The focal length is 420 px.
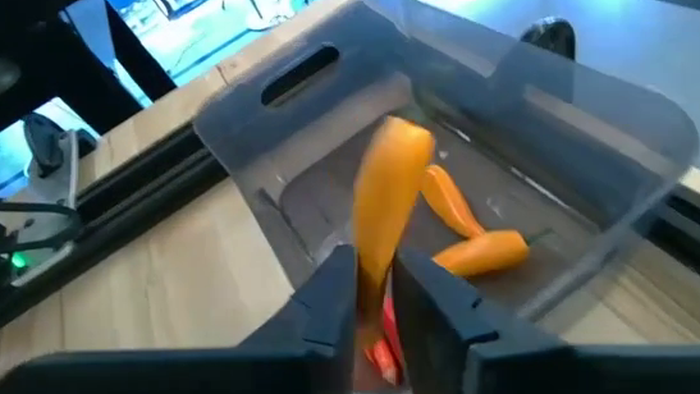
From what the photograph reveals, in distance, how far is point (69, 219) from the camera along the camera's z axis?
1.022ft

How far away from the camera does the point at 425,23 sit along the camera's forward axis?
234 mm

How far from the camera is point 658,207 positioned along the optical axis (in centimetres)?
17.5

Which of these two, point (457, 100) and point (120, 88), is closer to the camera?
point (457, 100)

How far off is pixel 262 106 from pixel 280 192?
0.060m

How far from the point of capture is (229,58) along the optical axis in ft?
1.453

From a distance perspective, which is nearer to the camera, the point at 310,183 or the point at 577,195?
the point at 577,195

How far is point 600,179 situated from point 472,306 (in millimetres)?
157

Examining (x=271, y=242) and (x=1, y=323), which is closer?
(x=271, y=242)

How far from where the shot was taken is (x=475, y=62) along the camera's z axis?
226 mm

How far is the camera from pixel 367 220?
9.8cm

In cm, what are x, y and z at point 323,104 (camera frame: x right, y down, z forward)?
(-1.8, -6.3, 28.1)

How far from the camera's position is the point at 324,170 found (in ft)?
0.923

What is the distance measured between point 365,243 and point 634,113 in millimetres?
115

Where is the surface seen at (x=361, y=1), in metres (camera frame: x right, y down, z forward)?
(0.007, -0.119, 0.253)

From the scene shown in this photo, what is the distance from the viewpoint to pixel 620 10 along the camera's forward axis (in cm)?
151.3

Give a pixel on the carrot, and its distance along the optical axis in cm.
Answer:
(387,204), 9.4 cm

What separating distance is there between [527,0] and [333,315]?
2019 millimetres
